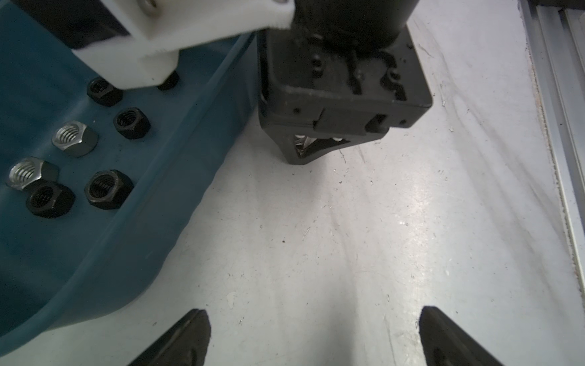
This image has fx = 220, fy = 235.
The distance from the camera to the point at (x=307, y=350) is 0.130 m.
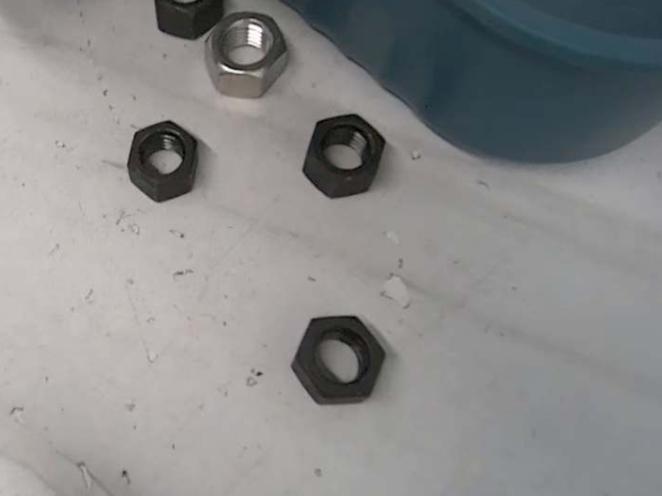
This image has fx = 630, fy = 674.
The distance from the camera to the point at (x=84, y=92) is 0.209 m.
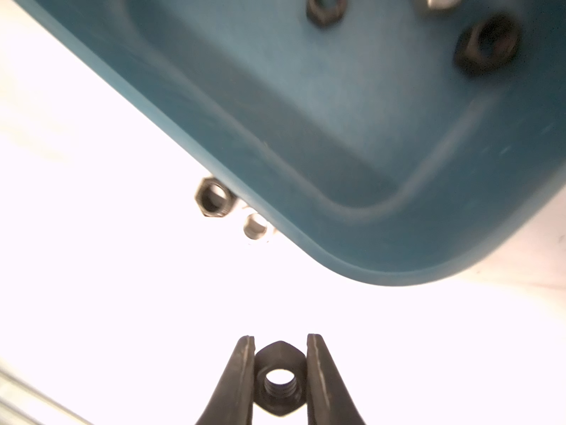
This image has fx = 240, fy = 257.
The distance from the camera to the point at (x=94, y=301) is 0.183 m.
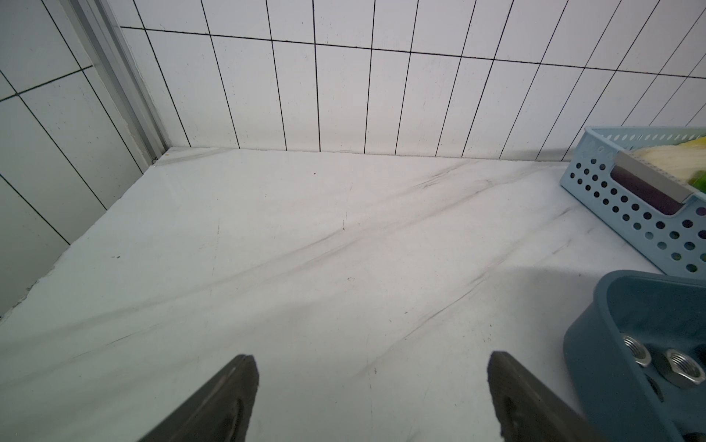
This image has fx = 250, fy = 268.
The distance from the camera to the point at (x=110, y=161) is 0.329 m.
